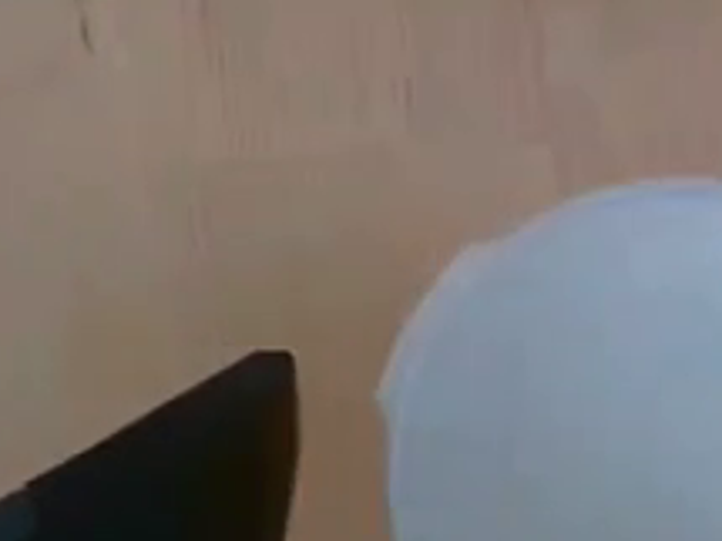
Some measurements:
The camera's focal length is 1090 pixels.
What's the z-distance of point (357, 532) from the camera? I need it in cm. Approx. 14.7 cm
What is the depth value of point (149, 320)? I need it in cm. Approx. 15.0 cm
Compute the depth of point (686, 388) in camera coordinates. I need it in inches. Approx. 3.0 in
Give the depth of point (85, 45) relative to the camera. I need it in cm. Approx. 15.2 cm
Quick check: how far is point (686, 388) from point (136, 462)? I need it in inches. Approx. 1.7 in
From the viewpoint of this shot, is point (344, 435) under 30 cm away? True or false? True
